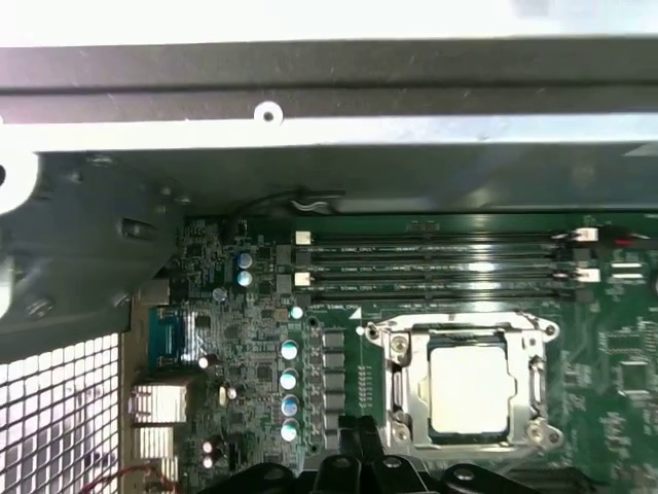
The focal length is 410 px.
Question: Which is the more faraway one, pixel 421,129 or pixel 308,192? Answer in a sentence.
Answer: Pixel 308,192 is farther.

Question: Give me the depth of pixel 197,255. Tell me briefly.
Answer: Roughly 217mm from the viewpoint.

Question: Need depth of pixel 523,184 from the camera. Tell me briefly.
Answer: Estimated at 166mm.

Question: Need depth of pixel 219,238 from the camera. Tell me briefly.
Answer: Close to 218mm.

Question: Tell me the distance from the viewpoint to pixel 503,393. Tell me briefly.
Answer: Estimated at 206mm.

